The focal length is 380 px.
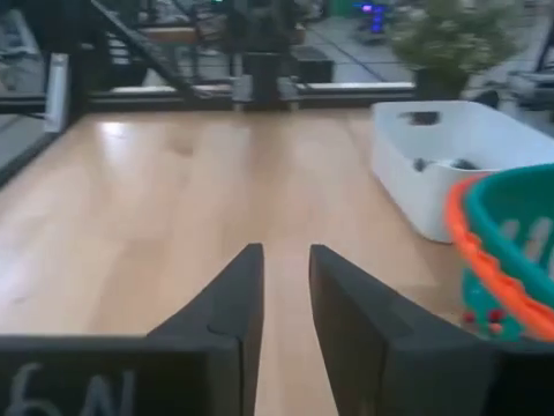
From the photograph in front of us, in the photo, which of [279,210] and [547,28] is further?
[547,28]

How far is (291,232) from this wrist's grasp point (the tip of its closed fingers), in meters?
0.273

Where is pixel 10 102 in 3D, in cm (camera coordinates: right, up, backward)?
(-45.1, 17.9, -59.2)

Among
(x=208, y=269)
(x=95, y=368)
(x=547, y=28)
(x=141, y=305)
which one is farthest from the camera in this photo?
(x=547, y=28)

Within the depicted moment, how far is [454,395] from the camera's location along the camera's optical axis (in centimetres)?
4.7

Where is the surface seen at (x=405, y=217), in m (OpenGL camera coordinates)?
(0.136, -0.010, -0.411)

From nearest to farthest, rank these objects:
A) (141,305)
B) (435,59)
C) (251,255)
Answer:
(251,255), (141,305), (435,59)

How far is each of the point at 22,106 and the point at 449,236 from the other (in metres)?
0.676

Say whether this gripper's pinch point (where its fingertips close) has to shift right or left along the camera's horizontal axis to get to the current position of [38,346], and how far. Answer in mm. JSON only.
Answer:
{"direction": "left", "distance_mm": 23}

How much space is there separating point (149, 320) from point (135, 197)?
0.195 m

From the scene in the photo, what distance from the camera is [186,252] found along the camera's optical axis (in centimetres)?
35.1

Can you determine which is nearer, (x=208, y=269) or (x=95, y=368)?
(x=95, y=368)

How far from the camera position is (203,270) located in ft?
1.082

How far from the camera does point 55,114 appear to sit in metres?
0.595

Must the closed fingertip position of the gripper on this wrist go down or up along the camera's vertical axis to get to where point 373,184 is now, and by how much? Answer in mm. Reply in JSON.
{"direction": "up", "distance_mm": 47}

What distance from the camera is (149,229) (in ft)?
1.249

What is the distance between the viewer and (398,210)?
1.384 feet

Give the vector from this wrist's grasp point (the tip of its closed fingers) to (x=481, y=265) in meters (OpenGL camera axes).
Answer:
(0.114, -0.015, -0.112)

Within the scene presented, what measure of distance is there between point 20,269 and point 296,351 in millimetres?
257

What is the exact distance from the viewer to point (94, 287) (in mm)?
308

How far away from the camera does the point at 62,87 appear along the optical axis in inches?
23.89

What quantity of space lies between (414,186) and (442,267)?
0.271ft

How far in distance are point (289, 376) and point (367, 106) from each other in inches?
23.80

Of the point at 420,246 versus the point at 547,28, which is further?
the point at 547,28

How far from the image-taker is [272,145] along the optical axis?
22.56 inches

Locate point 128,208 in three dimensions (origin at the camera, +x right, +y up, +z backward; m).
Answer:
(-0.169, -0.001, -0.411)

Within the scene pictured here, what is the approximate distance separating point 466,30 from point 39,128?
26.22 inches
